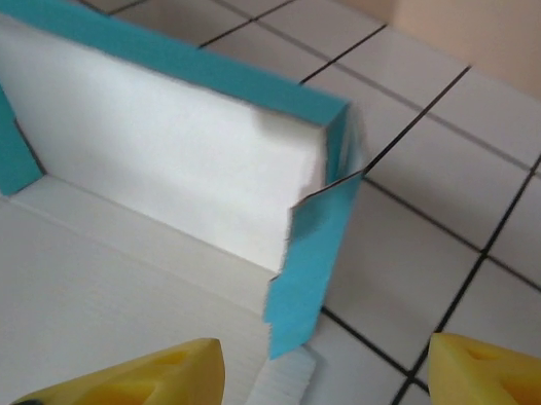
Report fingertip-to-paper box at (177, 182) range.
(a) 57 centimeters
(b) 15 centimeters
(c) 36 centimeters
(d) 23 centimeters
Answer:
b
